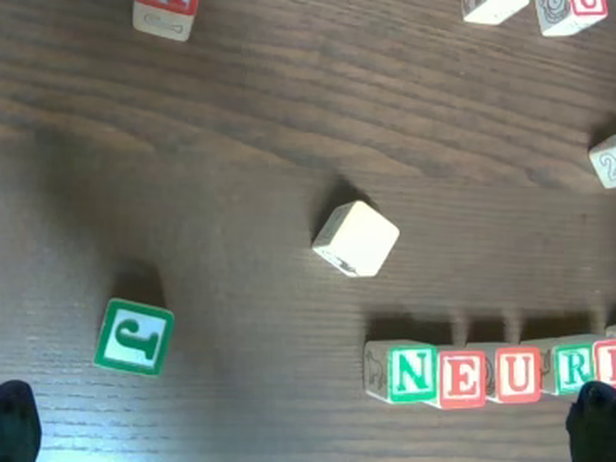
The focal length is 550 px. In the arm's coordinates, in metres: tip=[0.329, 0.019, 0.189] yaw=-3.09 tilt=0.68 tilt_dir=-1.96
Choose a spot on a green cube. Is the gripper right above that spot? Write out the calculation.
Green cube: pixel (136, 328)
Where the gripper would land: (171, 339)
Offset right in the picture: about -0.019 m
Offset up in the picture: about 0.007 m
Picture right, in the arm's axes = (cos(yaw), sin(yaw)) = (cos(-3.09), sin(-3.09)) = (-0.999, -0.052)
Picture up, in the arm's axes = (-sin(yaw), cos(yaw)) = (0.052, -0.999)
Move = offset right * picture right + offset up * picture up = -0.019 * (-0.999, -0.052) + 0.007 * (0.052, -0.999) = (0.019, -0.006) m
Goal = tip + move = (0.329, 0.019) + (0.019, -0.006) = (0.348, 0.013) m
Length of the move = sqrt(0.019^2 + (-0.006)^2) = 0.01992 m
Lined up (within 0.02 m)? 0.01992 < 0.02, so yes
